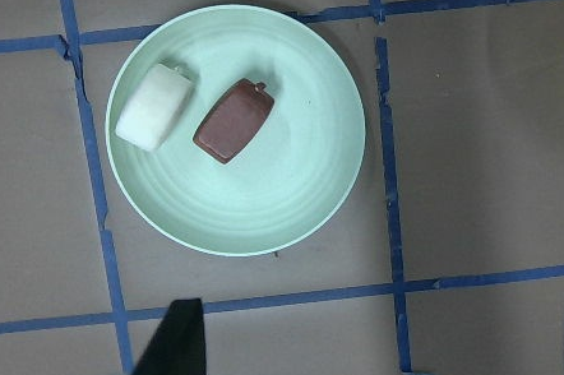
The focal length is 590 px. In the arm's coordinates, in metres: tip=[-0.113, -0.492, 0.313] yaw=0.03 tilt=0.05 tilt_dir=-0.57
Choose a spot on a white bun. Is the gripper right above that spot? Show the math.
White bun: at (153, 109)
Spot straight below the gripper: (338, 117)
Error right in the image ≈ -0.138 m
Error up in the image ≈ 0.015 m
Image right, in the arm's axes = (cos(yaw), sin(yaw)) = (cos(0.03), sin(0.03)) = (1.000, 0.030)
Image up, in the arm's axes = (-sin(yaw), cos(yaw)) = (-0.030, 1.000)
Move = error right × image right + error up × image up = -0.138 × (1.000, 0.030) + 0.015 × (-0.030, 1.000) = (-0.138, 0.011) m
New position = tip + move = (-0.113, -0.492) + (-0.138, 0.011) = (-0.251, -0.481) m
Distance to move = √((-0.138)² + 0.011²) = 0.138 m
Lined up (within 0.02 m)? 0.138 ≥ 0.02, so no
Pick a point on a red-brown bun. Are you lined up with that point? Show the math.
Red-brown bun: at (234, 121)
Spot straight below the gripper: (338, 117)
Error right in the image ≈ -0.078 m
Error up in the image ≈ 0.004 m
Image right, in the arm's axes = (cos(yaw), sin(yaw)) = (cos(0.03), sin(0.03)) = (1.000, 0.030)
Image up, in the arm's axes = (-sin(yaw), cos(yaw)) = (-0.030, 1.000)
Move = error right × image right + error up × image up = -0.078 × (1.000, 0.030) + 0.004 × (-0.030, 1.000) = (-0.078, 0.002) m
New position = tip + move = (-0.113, -0.492) + (-0.078, 0.002) = (-0.191, -0.490) m
Distance to move = √((-0.078)² + 0.002²) = 0.078 m
Lined up (within 0.02 m)? 0.078 ≥ 0.02, so no
